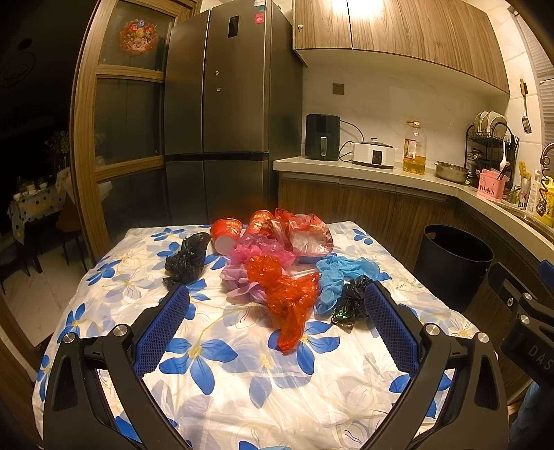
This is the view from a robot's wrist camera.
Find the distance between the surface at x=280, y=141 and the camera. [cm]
115.1 cm
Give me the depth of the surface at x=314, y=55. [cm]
106.9 cm
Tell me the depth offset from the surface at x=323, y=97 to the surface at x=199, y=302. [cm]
-103.6 cm
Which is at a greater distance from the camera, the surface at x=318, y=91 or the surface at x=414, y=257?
the surface at x=318, y=91
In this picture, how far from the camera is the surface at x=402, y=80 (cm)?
108.1 cm
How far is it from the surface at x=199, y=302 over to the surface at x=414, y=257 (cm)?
111.4 cm
